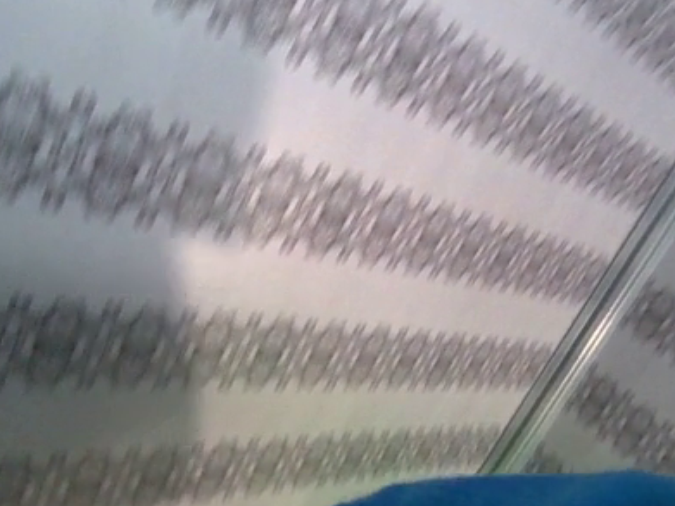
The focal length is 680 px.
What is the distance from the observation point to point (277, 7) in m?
0.440

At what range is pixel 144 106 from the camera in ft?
1.392

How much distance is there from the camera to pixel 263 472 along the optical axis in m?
0.668

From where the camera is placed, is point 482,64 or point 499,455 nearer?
point 482,64

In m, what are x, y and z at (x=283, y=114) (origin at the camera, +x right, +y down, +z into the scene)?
(-0.036, -0.094, 0.480)

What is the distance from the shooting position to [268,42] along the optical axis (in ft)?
1.468

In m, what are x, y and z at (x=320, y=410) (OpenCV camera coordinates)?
(-0.017, 0.155, 0.667)

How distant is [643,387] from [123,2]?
27.95 inches

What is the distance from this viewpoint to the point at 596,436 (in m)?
0.839

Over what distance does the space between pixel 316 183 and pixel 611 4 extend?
0.320m

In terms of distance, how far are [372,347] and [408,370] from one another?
7.3 cm

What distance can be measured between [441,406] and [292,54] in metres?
0.476

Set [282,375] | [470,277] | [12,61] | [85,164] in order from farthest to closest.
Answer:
[470,277]
[282,375]
[85,164]
[12,61]

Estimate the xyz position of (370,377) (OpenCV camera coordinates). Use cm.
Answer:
(3.4, 12.7, 68.6)

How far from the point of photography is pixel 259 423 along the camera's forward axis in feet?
2.059

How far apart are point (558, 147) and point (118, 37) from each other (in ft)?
1.413

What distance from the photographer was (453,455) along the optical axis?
86.6cm

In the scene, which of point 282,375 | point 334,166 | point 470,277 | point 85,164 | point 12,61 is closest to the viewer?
point 12,61

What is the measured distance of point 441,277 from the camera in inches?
26.20

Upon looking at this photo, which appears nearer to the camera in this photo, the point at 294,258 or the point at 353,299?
the point at 294,258

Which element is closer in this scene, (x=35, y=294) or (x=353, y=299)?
(x=35, y=294)

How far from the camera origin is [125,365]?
51.2cm

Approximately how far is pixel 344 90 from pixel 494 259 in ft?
0.933
